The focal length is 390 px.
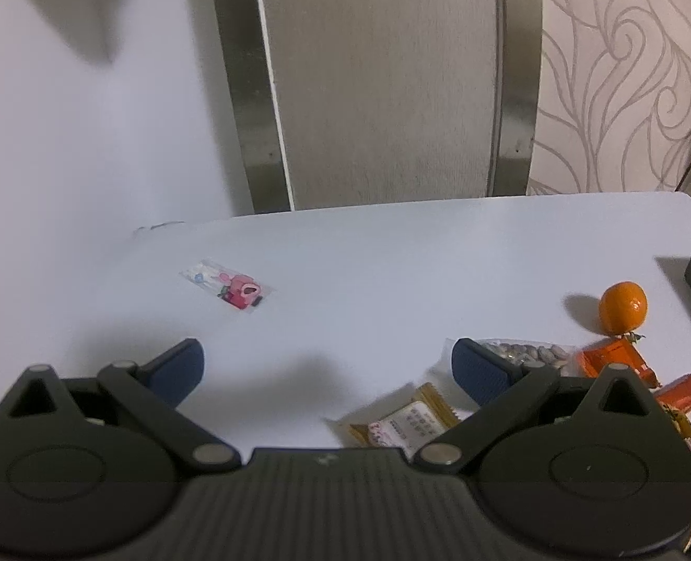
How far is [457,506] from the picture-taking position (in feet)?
0.166

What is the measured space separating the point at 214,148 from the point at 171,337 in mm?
331

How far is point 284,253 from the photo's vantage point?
38.0 centimetres

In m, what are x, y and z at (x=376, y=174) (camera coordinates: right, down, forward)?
(0.042, -0.140, 0.500)

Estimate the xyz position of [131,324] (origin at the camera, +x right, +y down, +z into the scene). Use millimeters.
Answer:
(-192, 43, 313)

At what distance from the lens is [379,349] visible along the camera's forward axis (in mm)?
283

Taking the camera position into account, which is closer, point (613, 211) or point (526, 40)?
point (526, 40)

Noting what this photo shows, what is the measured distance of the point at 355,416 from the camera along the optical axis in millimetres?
242

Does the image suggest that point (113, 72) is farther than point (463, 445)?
Yes

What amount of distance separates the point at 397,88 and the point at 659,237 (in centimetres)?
37.5

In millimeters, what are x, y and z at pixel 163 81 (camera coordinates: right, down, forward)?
(-255, -276, 450)

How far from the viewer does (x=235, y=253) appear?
385 mm

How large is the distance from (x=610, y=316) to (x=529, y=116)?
0.973 feet

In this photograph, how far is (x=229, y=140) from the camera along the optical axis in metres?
0.517

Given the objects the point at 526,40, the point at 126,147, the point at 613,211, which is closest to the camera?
the point at 526,40

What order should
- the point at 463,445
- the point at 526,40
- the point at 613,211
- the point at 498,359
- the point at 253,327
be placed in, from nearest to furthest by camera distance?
the point at 463,445 → the point at 498,359 → the point at 253,327 → the point at 526,40 → the point at 613,211

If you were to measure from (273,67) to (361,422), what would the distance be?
0.393m

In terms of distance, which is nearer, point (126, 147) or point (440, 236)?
point (440, 236)

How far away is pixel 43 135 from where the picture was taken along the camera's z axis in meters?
0.322

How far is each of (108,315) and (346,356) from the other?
23.1 centimetres

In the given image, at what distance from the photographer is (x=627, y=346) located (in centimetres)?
22.7

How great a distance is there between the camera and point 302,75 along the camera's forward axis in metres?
0.413

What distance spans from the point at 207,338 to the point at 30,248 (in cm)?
24.3
